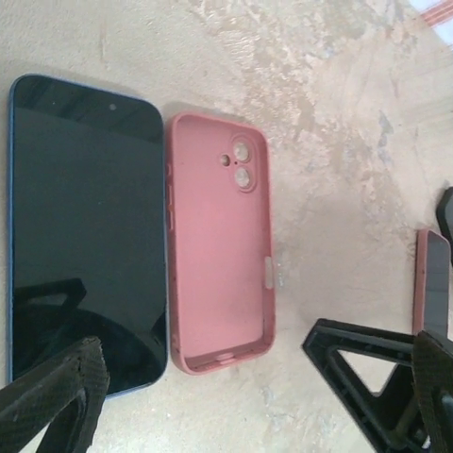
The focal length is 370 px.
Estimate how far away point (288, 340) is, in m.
0.266
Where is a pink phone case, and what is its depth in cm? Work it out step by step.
Pixel: (219, 208)
Opposite edges: (219, 119), (223, 367)
Apparent span = √((223 - 219)² + (367 - 119)²) = 248 px
Actual span ≈ 15.3 cm
Distance = focal length · actual span / apparent span = 370 · 15.3 / 248 = 22.8 cm
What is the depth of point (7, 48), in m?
0.160
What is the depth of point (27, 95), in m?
0.157
